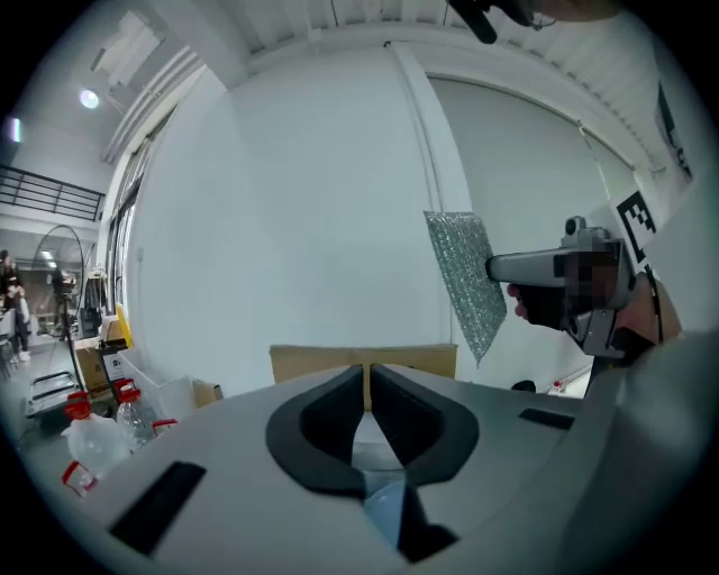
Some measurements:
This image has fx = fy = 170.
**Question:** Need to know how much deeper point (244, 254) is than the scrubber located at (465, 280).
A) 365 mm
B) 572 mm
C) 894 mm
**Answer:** A

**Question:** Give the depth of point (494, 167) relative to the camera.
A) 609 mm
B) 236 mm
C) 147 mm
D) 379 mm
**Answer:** A

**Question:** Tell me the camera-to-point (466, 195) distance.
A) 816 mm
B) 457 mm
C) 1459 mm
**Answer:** B

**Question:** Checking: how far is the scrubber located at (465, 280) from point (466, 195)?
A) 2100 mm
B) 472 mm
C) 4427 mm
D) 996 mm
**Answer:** B

